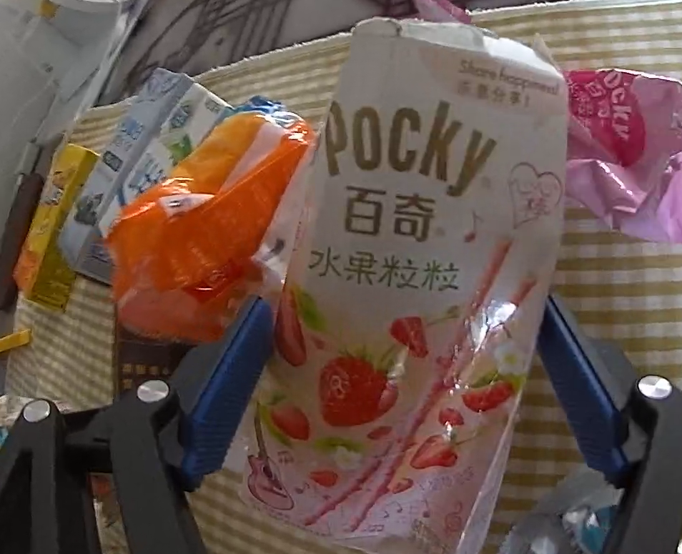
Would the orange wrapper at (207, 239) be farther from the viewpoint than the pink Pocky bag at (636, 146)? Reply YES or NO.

YES

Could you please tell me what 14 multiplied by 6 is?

14 multiplied by 6 is 84.

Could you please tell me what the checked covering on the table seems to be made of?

Woven fabric

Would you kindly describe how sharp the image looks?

Somewhat soft and slightly blurry

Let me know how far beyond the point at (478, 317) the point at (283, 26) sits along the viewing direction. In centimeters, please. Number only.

18.6

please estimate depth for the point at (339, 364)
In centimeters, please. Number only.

10.5

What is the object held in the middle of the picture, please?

A box of Pocky

